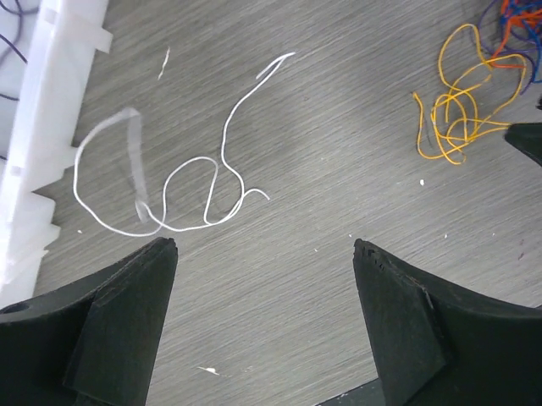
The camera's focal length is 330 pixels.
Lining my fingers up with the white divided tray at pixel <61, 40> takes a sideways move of 11.2 centimetres to the left.
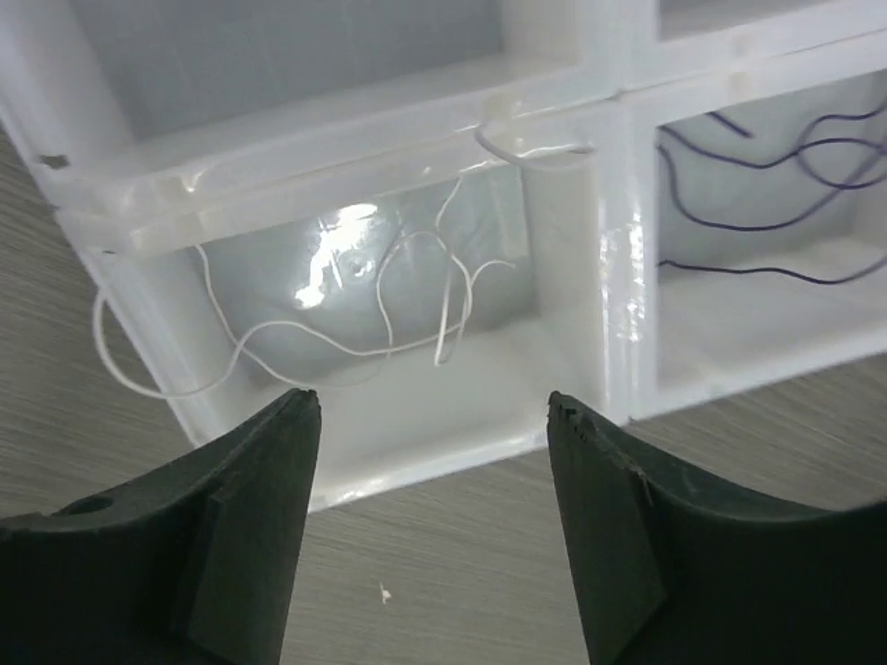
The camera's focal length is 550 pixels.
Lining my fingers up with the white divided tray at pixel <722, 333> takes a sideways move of 12.3 centimetres to the right.
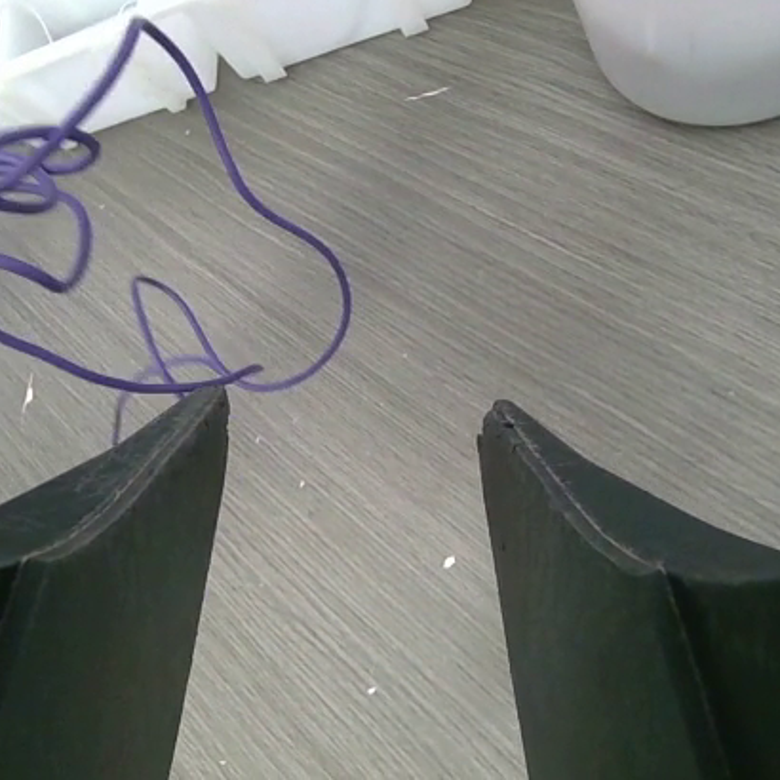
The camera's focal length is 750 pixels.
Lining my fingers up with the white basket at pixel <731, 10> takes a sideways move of 12.0 centimetres to the right.
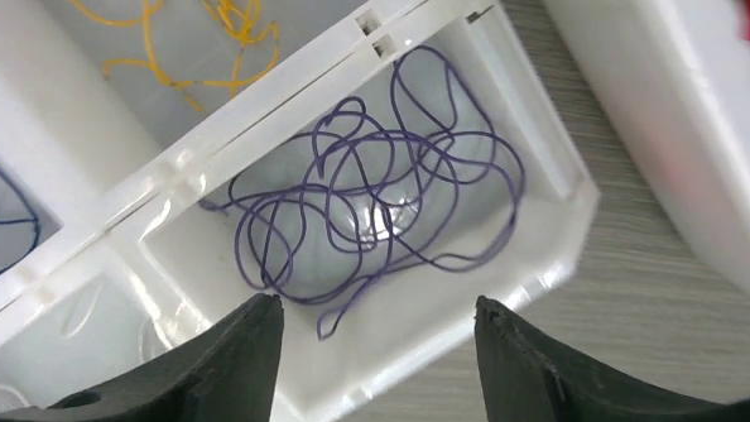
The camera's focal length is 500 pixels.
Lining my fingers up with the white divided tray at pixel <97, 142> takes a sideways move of 11.1 centimetres to the left.
